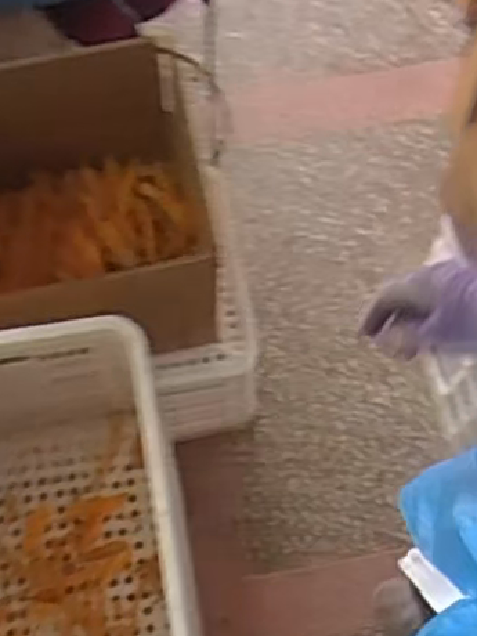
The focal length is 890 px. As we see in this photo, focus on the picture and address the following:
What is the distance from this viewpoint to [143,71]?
1.206m

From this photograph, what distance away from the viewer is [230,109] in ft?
6.112

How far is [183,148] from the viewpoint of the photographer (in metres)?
1.383

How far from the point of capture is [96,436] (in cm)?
124.9

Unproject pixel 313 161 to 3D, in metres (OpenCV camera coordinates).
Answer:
(0.148, -0.311, 1.828)

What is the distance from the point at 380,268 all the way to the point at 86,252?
0.655 metres

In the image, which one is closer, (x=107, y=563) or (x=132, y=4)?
(x=107, y=563)

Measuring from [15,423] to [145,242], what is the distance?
12.52 inches

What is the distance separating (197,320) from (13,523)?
1.226ft

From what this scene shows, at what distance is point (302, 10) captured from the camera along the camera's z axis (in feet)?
6.668

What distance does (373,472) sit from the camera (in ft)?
5.015

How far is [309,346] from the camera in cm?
163.7

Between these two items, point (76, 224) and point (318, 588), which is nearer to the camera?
point (76, 224)

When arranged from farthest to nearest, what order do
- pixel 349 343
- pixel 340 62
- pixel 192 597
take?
pixel 340 62
pixel 349 343
pixel 192 597

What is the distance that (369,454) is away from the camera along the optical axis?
154.4 centimetres

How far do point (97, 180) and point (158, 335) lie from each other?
0.863 feet

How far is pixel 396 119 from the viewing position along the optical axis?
6.219 ft

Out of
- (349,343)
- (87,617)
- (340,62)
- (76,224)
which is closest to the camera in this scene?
(87,617)

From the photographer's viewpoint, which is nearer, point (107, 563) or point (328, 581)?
point (107, 563)

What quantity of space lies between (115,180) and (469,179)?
1.663ft

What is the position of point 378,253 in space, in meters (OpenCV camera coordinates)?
(0.266, -0.121, 1.736)

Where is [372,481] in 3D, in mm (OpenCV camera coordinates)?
(229, 280, 1519)

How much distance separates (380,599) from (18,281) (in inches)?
29.40
